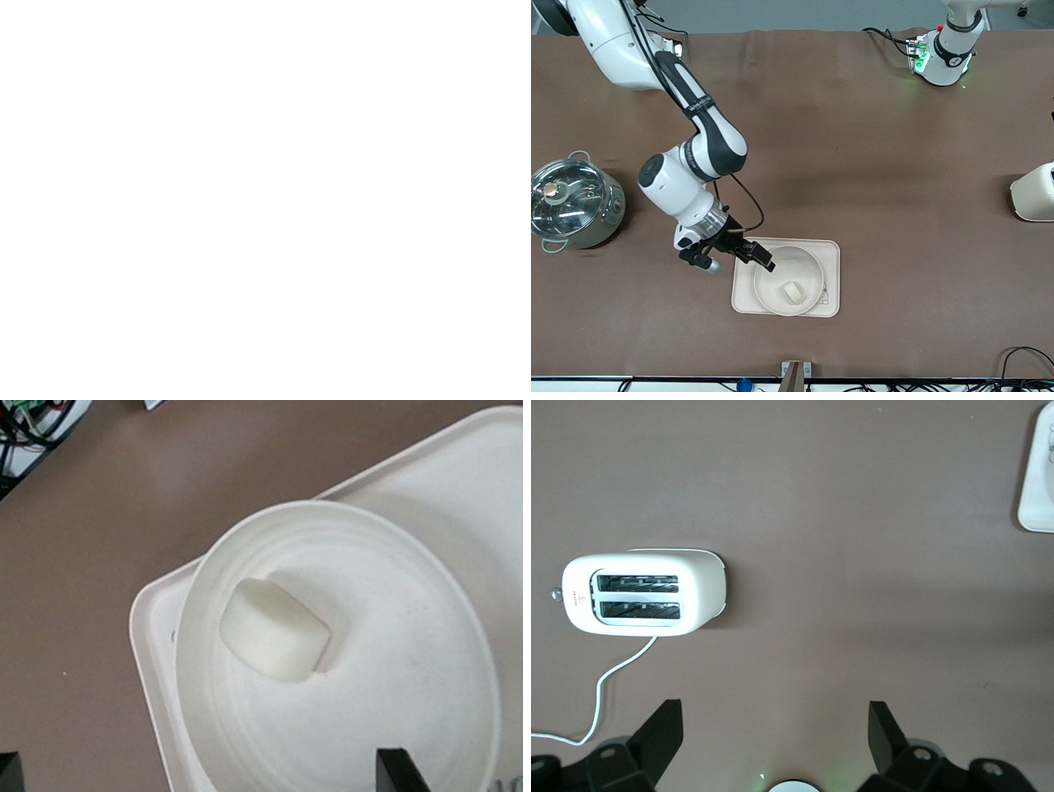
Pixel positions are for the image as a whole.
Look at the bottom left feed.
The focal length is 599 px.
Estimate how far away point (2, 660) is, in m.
0.56
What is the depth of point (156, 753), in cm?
43.7
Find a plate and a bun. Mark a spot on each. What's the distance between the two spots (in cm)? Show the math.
Plate: at (400, 686), depth: about 32.0 cm
Bun: at (275, 629), depth: about 32.7 cm
Offset in the image plane: about 7.3 cm
Depth offset = 32.7 - 32.0 = 0.7 cm
Straight-line distance = sqrt(offset in the image plane^2 + depth offset^2) = sqrt(7.3^2 + 0.7^2) = 7.3 cm
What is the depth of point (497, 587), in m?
0.29
